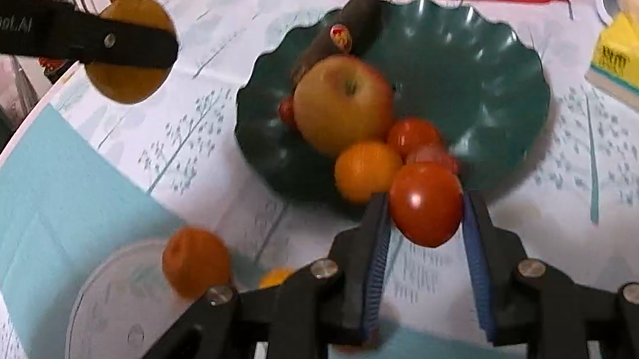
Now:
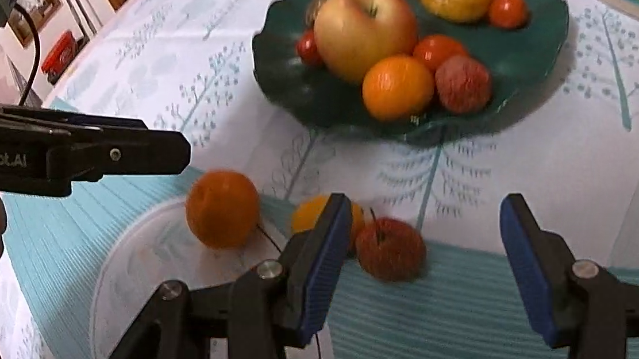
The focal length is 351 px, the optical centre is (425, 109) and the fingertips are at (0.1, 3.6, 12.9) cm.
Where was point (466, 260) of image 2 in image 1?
[417, 341]
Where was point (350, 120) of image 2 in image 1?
[321, 197]
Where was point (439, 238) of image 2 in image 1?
[394, 319]
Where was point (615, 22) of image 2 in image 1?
[599, 104]
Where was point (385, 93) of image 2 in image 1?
[355, 178]
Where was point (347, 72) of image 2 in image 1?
[322, 145]
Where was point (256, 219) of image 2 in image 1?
[226, 278]
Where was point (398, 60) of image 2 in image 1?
[371, 146]
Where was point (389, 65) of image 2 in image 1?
[361, 151]
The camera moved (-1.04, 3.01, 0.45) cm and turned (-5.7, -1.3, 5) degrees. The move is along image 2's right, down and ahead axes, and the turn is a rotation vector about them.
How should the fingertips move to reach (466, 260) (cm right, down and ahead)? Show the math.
Same point in image 1: (417, 341)
Lens distortion: too large to triangulate
Estimated depth ≈ 15.9 cm
Right of the camera ≈ 2.0 cm
Down from the camera ≈ 7.4 cm
From the fingertips = (right, down, depth) - fingertips = (2.0, 7.4, 15.9) - (0.1, 3.6, 12.9) = (1.9, 3.8, 3.0) cm
Would the fingertips close on that exact spot? no
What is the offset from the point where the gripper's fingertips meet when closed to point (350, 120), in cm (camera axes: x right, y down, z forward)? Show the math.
Same point in image 1: (321, 197)
Lens distortion: too large to triangulate
Estimated depth ≈ 20.0 cm
Right of the camera = (x - centre x) * depth / focal length = (350 - 425) * 20.0 / 351 = -4.3 cm
Down from the camera = (y - centre y) * depth / focal length = (120 - 109) * 20.0 / 351 = 0.6 cm
From the fingertips = (right, down, depth) - fingertips = (-4.3, 0.6, 20.0) - (0.1, 3.6, 12.9) = (-4.4, -3.0, 7.1) cm
Would the fingertips close on that exact spot? no
